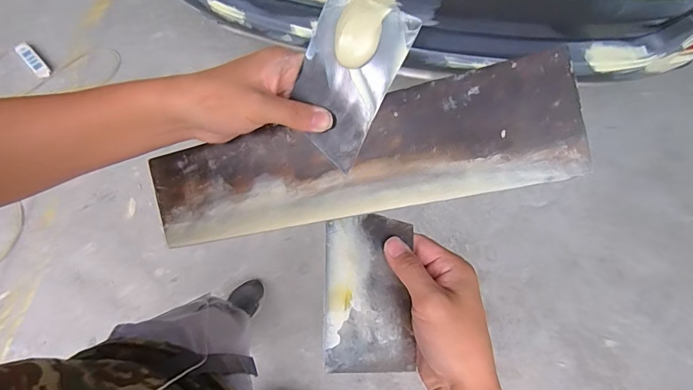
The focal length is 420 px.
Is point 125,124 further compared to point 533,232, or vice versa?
point 533,232

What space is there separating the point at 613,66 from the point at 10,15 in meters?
2.304

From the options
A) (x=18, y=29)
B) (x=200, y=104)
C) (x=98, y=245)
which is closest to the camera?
(x=200, y=104)

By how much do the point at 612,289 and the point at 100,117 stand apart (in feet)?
4.902

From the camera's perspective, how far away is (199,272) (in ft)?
4.634

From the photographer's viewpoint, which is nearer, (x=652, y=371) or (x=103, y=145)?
(x=103, y=145)

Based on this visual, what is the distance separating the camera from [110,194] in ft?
4.850

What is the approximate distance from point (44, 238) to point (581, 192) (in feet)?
6.127

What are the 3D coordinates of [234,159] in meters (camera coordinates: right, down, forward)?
(-0.100, -0.032, 0.376)

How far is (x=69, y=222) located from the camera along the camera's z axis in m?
1.452

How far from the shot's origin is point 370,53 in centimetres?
32.1

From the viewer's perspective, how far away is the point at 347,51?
1.059 feet

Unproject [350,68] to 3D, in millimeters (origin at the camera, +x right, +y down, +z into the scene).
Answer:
(3, -98, 328)

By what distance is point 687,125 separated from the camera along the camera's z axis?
5.069 ft

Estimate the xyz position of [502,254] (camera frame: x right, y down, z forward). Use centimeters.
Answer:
(52.2, 19.8, 140.6)

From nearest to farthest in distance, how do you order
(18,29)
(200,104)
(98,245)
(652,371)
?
(200,104) → (652,371) → (98,245) → (18,29)

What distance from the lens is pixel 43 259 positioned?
1.407 m

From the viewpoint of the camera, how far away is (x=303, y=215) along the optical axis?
1.171ft

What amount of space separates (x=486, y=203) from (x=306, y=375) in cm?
82.3

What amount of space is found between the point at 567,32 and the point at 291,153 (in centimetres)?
94.2

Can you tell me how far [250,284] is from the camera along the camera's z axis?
1.357 m

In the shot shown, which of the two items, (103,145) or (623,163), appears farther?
(623,163)

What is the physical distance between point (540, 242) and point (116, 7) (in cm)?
191.6
